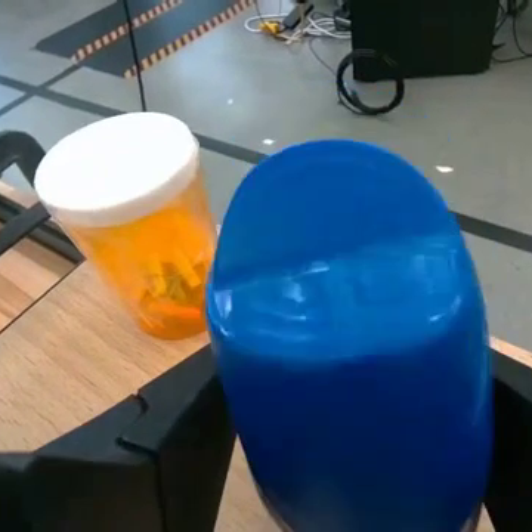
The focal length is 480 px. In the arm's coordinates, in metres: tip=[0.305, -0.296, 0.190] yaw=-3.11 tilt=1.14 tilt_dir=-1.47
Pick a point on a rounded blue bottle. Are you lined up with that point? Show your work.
Rounded blue bottle: pixel (342, 325)
Spot straight below the gripper: (348, 350)
Gap right in the picture ≈ 0.000 m
Gap up in the picture ≈ -0.023 m (as if seen from straight overhead; perspective puts the point's pixel above the landing spot)
Picture right, in the arm's axes = (cos(yaw), sin(yaw)) = (cos(-3.11), sin(-3.11)) = (-1.000, -0.032)
Picture up, in the arm's axes = (-sin(yaw), cos(yaw)) = (0.032, -1.000)
Move = gap right · picture right + gap up · picture up = 0.000 · (-1.000, -0.032) + (-0.023) · (0.032, -1.000) = (-0.001, 0.023) m
Target = tip + move = (0.305, -0.296) + (-0.001, 0.023) = (0.304, -0.273) m
Distance to move = √((-0.001)² + 0.023²) = 0.023 m
Lined up (within 0.02 m)? 0.023 ≥ 0.02, so no
